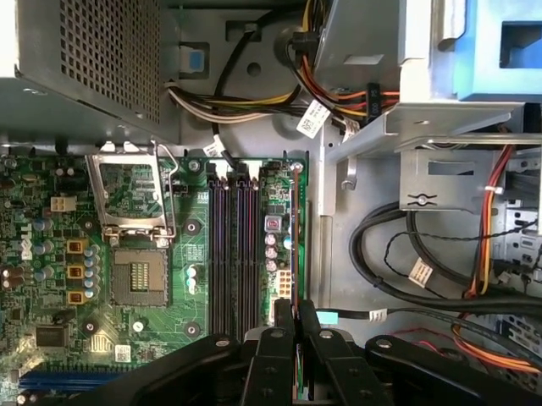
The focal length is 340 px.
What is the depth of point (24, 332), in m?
0.245
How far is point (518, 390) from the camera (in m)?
0.080
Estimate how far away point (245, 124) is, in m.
0.243
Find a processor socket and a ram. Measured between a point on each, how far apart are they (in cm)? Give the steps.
Processor socket: pixel (136, 271), depth: about 24.0 cm
Ram: pixel (295, 245), depth: about 23.1 cm
Gap in the image plane: about 11.6 cm
Depth gap = 24.0 - 23.1 = 0.9 cm
Straight-line distance = sqrt(gap in the image plane^2 + depth gap^2) = sqrt(11.6^2 + 0.9^2) = 11.6 cm
